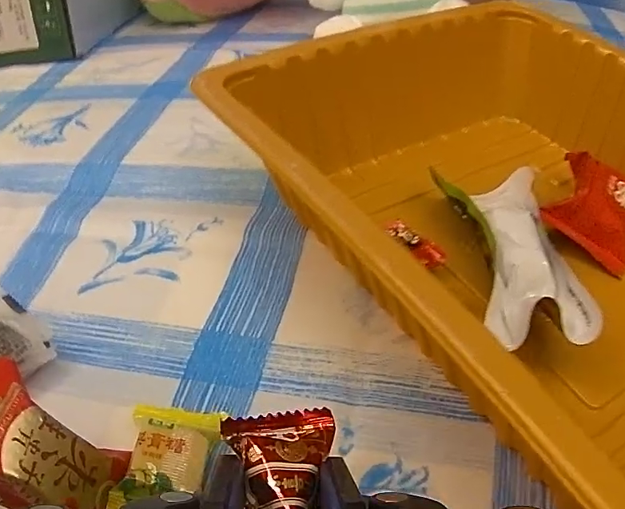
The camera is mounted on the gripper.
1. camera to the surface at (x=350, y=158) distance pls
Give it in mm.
304 mm
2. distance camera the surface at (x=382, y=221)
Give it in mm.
273 mm
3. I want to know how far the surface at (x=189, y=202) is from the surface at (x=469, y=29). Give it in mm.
181 mm
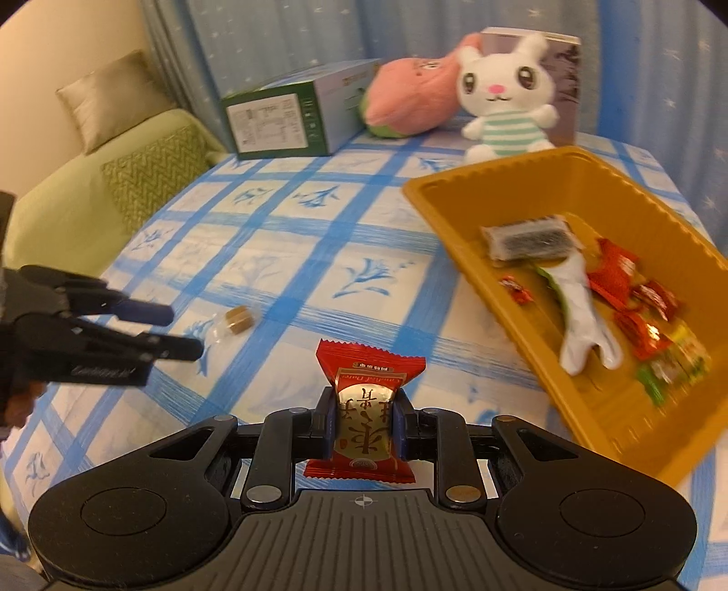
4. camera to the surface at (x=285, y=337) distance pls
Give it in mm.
264 mm
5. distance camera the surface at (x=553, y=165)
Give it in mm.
271 mm
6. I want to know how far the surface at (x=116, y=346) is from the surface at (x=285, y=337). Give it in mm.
135 mm
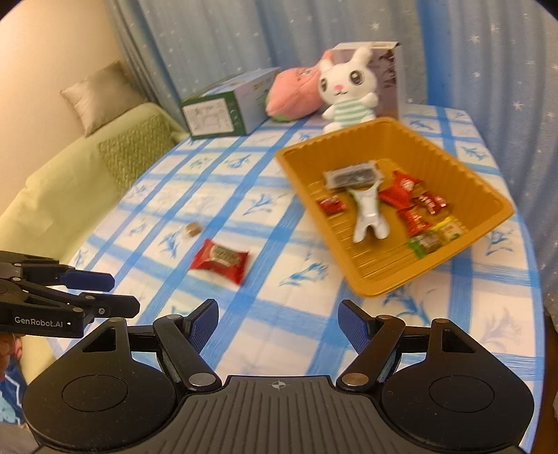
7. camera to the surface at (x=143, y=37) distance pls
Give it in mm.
976 mm
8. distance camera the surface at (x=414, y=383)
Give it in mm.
51 mm
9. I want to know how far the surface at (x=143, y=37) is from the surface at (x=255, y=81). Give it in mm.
1074 mm
